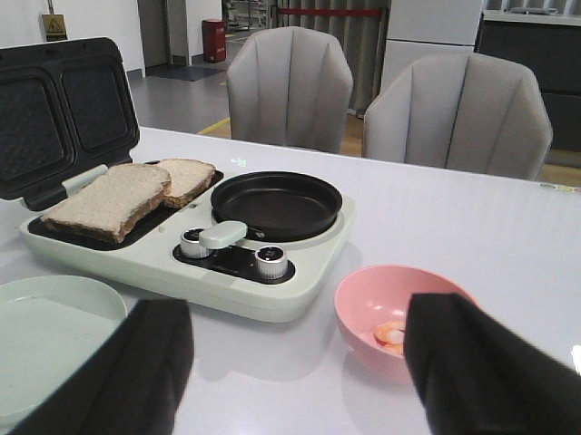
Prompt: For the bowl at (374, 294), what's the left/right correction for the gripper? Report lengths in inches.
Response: 3 to the right

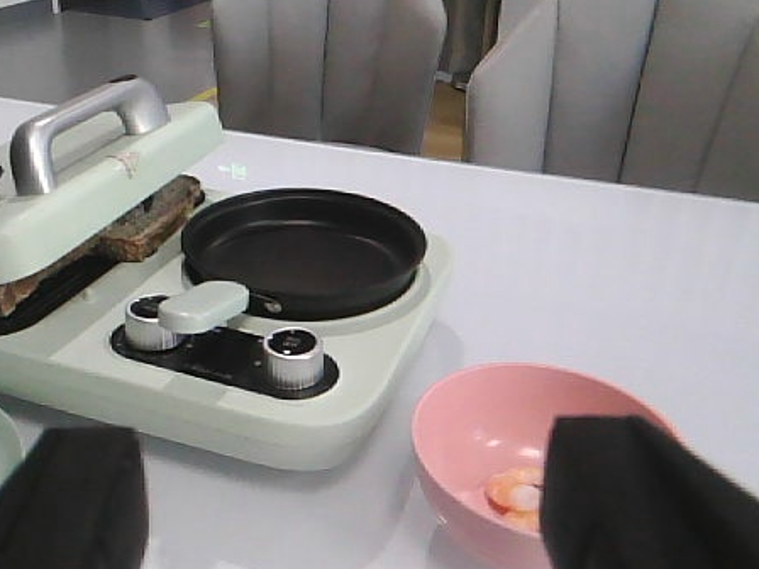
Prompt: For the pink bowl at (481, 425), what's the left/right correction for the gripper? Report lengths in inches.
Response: 3 to the right

